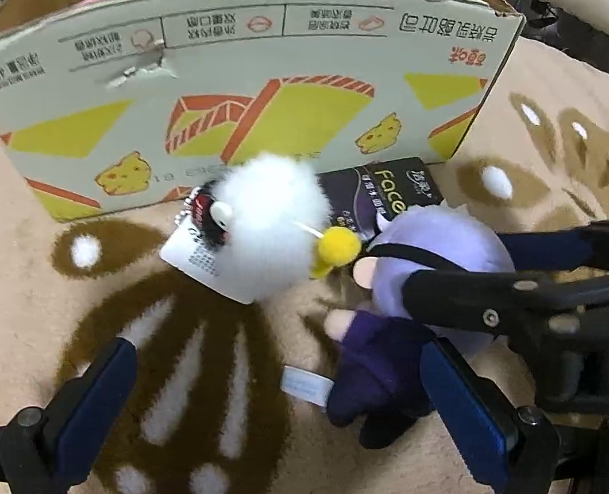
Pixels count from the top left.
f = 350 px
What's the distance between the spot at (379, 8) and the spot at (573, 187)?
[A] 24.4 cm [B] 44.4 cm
A
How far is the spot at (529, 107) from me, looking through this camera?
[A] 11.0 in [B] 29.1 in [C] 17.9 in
A
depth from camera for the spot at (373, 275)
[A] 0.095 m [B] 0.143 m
B
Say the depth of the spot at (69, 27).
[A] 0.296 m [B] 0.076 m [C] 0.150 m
B
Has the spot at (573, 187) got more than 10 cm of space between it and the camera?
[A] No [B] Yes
B
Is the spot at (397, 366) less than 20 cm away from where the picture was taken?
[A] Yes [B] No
A
